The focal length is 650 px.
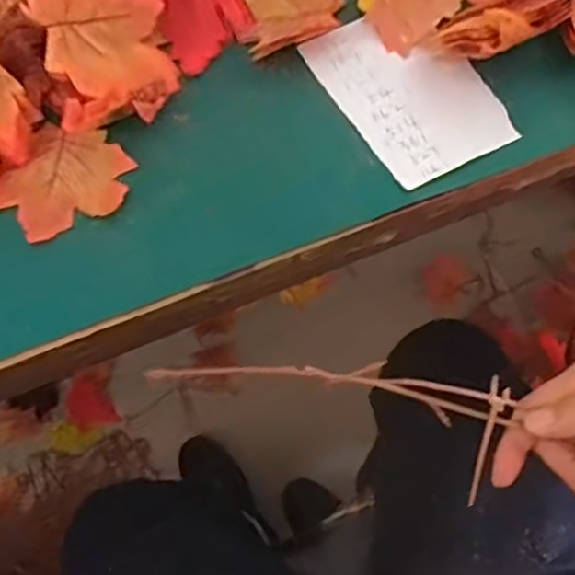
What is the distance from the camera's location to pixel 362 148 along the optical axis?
42.8 centimetres

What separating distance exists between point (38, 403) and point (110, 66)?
2.543 ft

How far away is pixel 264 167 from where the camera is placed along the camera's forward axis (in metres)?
0.424

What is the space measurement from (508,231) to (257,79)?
803 mm

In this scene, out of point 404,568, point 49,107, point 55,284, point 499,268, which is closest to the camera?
point 55,284

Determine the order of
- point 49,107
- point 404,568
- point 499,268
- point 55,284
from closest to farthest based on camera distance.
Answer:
1. point 55,284
2. point 49,107
3. point 404,568
4. point 499,268

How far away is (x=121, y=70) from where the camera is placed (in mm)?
435

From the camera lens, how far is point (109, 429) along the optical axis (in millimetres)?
1047

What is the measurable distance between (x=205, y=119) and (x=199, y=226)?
2.97 inches

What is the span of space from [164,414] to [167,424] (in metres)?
0.018

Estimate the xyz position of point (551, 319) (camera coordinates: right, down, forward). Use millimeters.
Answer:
(442, 54, 1057)

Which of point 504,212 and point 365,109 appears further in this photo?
point 504,212

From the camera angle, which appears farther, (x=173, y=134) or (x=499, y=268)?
(x=499, y=268)

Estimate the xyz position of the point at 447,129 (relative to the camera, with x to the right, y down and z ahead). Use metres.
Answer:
(0.105, -0.102, 0.429)

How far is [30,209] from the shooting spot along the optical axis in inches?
16.44

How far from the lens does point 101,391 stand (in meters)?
1.097

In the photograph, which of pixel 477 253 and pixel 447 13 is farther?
pixel 477 253

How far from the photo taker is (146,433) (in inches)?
41.24

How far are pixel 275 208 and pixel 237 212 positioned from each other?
24 millimetres

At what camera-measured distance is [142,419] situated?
105.7 cm

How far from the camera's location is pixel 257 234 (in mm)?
411

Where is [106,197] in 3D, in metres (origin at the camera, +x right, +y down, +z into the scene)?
(-0.111, -0.055, 0.418)

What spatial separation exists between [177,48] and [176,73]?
0.080ft
